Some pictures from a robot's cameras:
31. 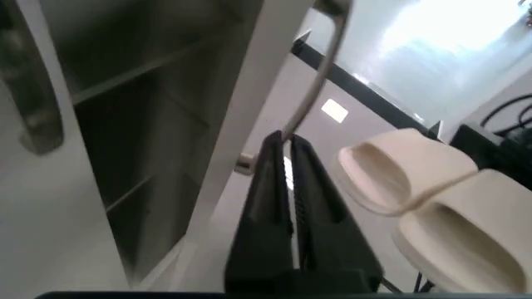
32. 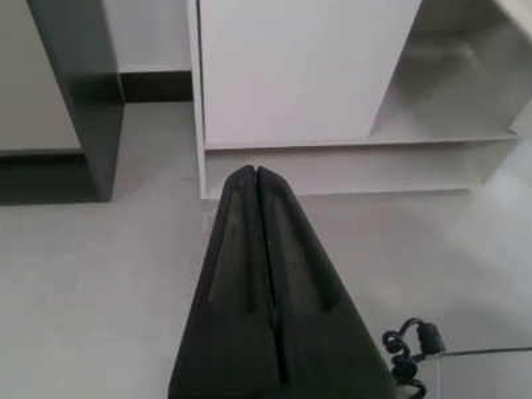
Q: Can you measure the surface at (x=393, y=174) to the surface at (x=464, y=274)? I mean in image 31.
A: 3.4 inches
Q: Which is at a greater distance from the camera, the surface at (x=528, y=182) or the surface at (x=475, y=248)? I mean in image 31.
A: the surface at (x=528, y=182)
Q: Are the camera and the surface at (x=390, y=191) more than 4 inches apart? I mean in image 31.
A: yes
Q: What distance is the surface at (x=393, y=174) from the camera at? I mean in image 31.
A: 9.2 inches
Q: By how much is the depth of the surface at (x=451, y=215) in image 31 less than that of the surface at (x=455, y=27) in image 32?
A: 24.5 inches
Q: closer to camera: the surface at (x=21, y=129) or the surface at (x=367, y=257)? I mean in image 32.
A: the surface at (x=21, y=129)
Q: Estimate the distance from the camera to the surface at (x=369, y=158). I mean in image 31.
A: 9.8 inches
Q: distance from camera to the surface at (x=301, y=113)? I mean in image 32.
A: 24.3 inches
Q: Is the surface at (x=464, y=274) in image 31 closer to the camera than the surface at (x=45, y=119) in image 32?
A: yes
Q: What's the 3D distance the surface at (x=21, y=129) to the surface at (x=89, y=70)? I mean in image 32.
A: 5.5 inches
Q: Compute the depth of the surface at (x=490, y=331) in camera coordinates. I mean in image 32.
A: 26.3 inches
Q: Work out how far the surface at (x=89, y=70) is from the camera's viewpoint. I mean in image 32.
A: 25.0 inches
